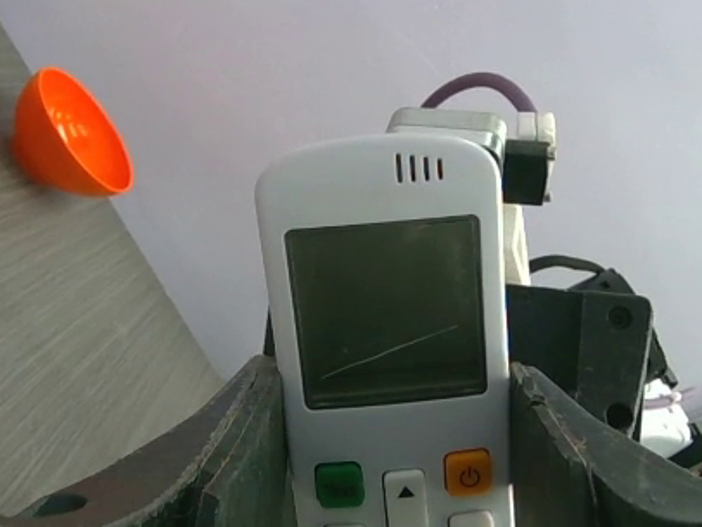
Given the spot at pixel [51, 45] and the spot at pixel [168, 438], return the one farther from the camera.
spot at pixel [51, 45]

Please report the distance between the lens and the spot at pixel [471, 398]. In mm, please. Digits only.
134

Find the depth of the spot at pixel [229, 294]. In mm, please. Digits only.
769

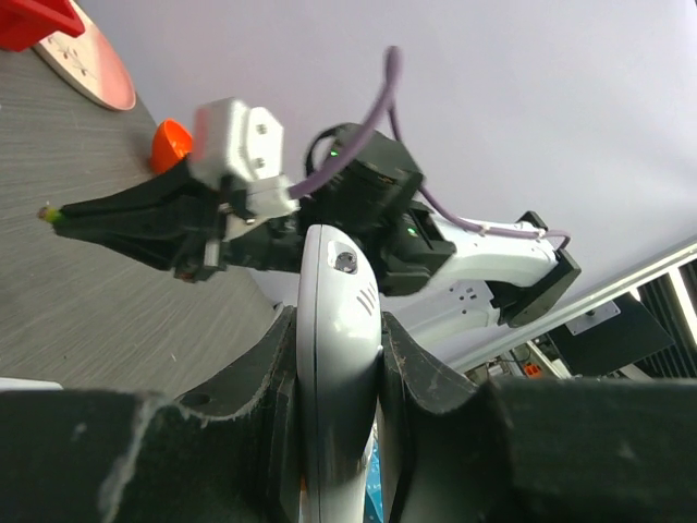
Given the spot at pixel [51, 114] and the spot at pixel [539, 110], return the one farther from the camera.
spot at pixel [539, 110]

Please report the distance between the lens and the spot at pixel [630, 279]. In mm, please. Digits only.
843

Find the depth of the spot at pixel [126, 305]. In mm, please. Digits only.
431

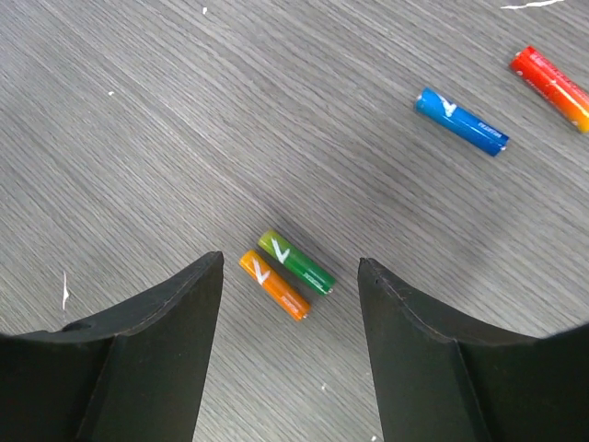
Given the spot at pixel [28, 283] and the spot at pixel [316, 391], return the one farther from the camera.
spot at pixel [28, 283]

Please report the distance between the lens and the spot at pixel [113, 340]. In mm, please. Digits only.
63

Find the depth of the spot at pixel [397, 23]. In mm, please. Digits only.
169

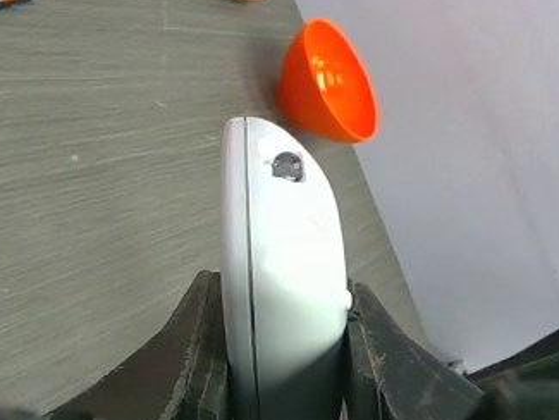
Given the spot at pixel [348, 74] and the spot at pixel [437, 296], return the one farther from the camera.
spot at pixel [437, 296]

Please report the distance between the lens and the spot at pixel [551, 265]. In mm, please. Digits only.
668

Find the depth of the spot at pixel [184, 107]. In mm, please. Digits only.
475

